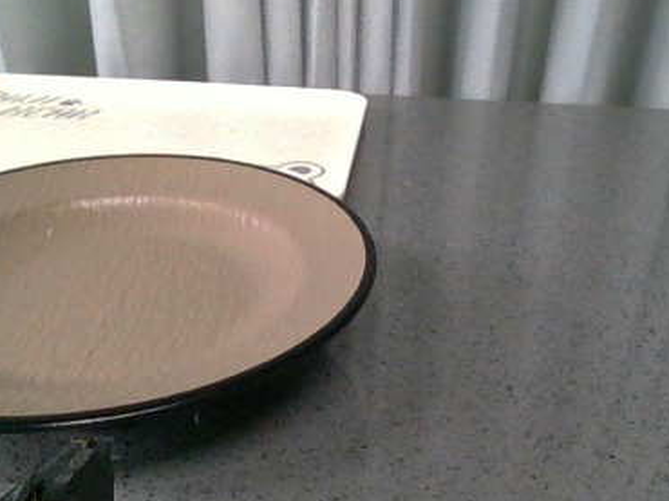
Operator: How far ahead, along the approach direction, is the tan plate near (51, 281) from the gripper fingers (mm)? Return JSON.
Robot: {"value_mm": 215}
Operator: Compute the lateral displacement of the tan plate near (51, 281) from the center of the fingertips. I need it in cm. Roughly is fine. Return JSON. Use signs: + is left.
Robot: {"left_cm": 14}
